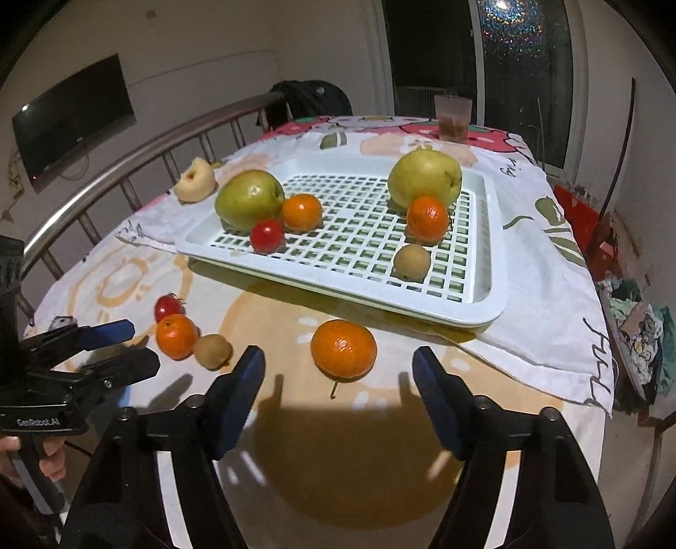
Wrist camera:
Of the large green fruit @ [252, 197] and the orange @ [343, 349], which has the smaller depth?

the orange

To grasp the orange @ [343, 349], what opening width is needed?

approximately 3.9 centimetres

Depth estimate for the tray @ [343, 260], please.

approximately 22.1 centimetres

